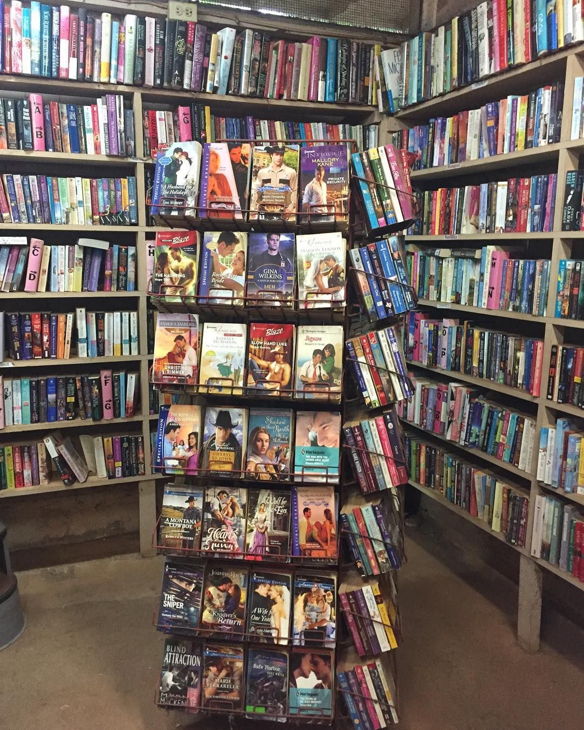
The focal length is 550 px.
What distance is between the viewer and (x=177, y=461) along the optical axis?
162 centimetres

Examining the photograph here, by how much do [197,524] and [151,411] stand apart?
1234 millimetres

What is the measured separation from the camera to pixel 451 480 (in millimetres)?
2654

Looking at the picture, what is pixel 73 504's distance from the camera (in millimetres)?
2938

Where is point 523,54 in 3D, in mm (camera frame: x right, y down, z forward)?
(879, -1179, 2098)

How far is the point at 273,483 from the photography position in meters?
1.79

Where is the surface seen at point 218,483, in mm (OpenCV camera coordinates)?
(-237, 382, 1785)

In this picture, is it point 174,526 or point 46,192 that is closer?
point 174,526

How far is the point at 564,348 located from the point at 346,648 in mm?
1303

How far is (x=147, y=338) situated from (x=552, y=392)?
1.84 meters

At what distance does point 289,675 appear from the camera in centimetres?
164

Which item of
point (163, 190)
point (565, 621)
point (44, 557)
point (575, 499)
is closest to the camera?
point (163, 190)

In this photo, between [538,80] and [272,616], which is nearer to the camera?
[272,616]

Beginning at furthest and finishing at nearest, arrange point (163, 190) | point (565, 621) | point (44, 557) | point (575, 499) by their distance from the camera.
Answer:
point (44, 557) > point (565, 621) > point (575, 499) > point (163, 190)

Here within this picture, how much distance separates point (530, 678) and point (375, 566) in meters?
0.94

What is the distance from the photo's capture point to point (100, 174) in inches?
109

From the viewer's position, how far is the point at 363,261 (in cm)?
163

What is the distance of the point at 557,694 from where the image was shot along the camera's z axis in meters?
1.99

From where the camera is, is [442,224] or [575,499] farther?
[442,224]

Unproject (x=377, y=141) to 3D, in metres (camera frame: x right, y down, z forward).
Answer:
(0.45, -1.18, 2.92)

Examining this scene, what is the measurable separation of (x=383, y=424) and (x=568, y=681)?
4.28ft

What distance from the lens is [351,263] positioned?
1.63 meters

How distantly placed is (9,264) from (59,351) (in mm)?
442
